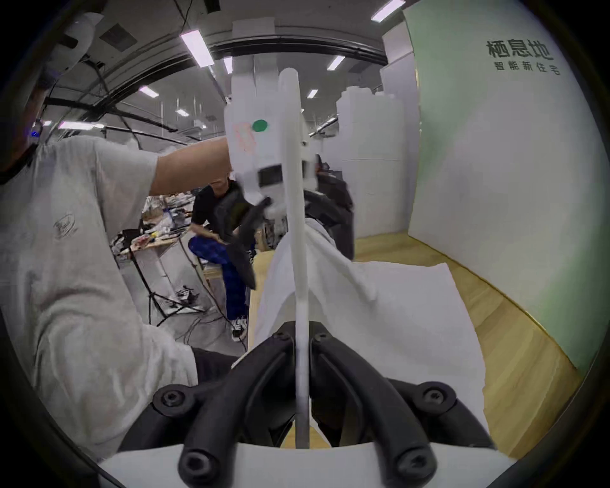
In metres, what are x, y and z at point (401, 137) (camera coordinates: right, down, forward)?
(0.446, -0.498, 0.666)

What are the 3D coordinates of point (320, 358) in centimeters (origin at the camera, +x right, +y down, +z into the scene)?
(0.7, 5.2, 7.2)

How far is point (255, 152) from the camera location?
0.496 ft

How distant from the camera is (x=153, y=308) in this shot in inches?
48.08

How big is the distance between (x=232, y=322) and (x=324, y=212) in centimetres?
129.2

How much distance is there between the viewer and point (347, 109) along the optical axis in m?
0.62

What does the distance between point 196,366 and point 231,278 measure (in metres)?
0.91

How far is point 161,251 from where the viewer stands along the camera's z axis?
4.145ft

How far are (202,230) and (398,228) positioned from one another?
1330 millimetres

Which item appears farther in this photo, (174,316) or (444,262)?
(174,316)

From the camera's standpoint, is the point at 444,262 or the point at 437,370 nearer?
the point at 437,370

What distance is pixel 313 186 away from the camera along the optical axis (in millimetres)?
168

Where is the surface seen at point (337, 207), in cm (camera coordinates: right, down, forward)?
(3.2, -3.7, 17.7)

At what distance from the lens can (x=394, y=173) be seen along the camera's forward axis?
733mm

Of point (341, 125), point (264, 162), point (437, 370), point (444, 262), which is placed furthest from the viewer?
point (341, 125)

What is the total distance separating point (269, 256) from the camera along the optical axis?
2.345ft

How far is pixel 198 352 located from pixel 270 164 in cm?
46.0

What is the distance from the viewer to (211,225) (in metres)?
1.34

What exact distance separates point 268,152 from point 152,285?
79.66 inches

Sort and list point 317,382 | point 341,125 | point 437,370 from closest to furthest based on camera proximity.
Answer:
1. point 317,382
2. point 437,370
3. point 341,125

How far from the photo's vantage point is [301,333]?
0.301 feet

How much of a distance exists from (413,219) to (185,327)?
1.88m

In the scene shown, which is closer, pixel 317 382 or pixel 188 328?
pixel 317 382
